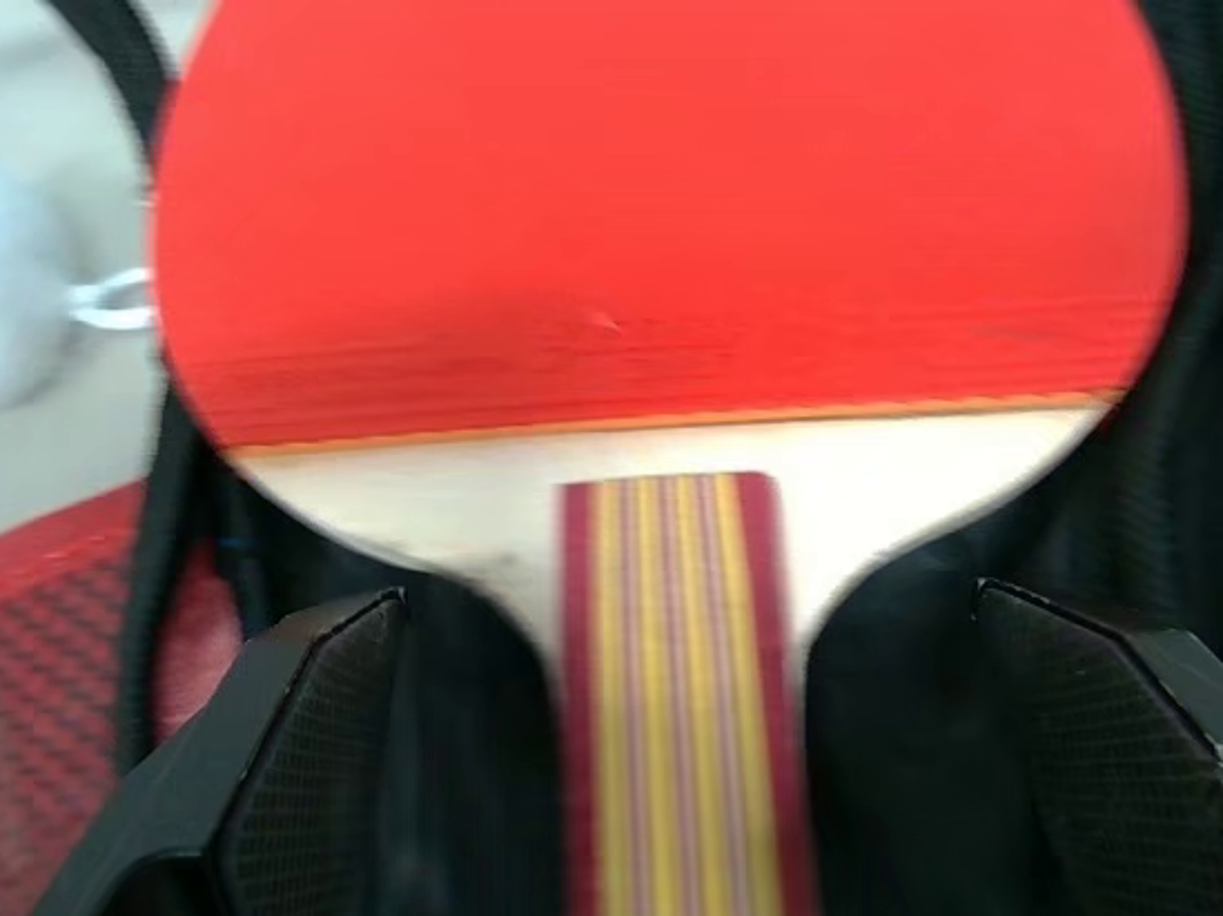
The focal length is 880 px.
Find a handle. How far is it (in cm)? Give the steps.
Location: (676, 734)
Edges: (567, 772), (797, 769)
Apparent size = √((797 − 567)² + (772 − 769)²) = 230 px
Actual size ≈ 2.5 cm
Distance from the camera = focal length × actual size / apparent size = 880 × 2.5 / 230 = 9.6 cm
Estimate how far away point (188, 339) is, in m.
0.120
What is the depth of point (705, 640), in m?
0.101
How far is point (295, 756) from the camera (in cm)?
6.9
